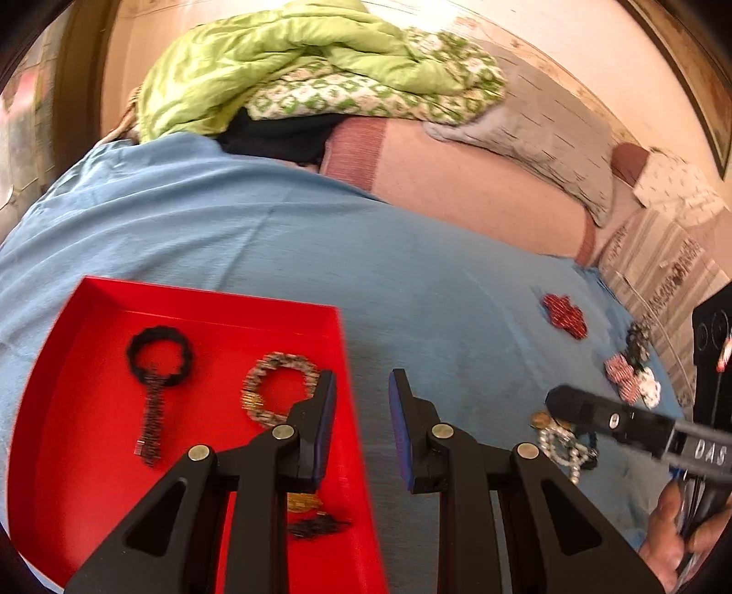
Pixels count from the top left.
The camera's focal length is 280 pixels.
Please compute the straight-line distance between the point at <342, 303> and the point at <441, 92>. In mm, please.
Just about 499 millimetres.
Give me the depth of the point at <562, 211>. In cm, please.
Somewhere near 59.8 centimetres.
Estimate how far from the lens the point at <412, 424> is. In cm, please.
Estimated at 8.3 centimetres.
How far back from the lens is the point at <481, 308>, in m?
0.354 metres, roughly.
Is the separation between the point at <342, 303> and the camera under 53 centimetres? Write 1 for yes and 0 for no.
1
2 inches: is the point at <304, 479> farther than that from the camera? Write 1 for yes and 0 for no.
1
